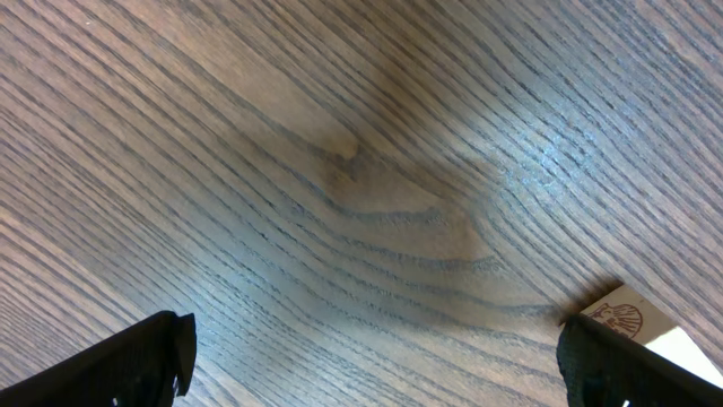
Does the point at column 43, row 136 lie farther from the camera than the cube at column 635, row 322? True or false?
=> True.
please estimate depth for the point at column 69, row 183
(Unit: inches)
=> It's about 6.1 inches away.
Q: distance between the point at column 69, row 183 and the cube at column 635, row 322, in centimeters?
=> Around 22.9 centimeters, point to point.
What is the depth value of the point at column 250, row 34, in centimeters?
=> It's about 13.2 centimeters away.
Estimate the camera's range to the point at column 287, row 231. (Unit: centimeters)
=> It's 14.9 centimeters away.
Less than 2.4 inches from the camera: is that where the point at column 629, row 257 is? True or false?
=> False.
